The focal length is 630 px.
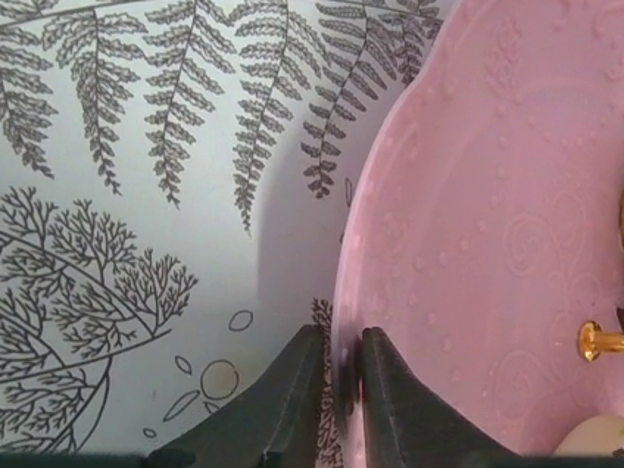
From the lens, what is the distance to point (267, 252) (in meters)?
0.148

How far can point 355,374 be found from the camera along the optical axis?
5.97 inches

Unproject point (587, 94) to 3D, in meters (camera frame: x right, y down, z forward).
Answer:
(0.096, -0.048, 0.216)

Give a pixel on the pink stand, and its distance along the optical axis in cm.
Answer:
(520,192), 19.8 cm

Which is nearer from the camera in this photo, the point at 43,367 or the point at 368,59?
the point at 43,367

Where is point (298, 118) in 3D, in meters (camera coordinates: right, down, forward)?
(-0.003, -0.028, 0.155)

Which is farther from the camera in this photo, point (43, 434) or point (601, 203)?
point (601, 203)

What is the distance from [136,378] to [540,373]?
0.137 m

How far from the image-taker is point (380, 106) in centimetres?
17.1

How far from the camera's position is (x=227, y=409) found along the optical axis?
0.094 m

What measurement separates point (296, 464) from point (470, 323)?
104mm

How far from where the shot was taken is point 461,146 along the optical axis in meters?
0.179

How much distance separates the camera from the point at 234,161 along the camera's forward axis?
0.145m

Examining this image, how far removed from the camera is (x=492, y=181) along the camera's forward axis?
0.619 ft

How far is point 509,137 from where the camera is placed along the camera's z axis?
19.3cm

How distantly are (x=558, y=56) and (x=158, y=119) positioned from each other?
13.5cm

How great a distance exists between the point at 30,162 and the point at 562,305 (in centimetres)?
17.1

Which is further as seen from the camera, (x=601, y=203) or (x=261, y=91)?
(x=601, y=203)
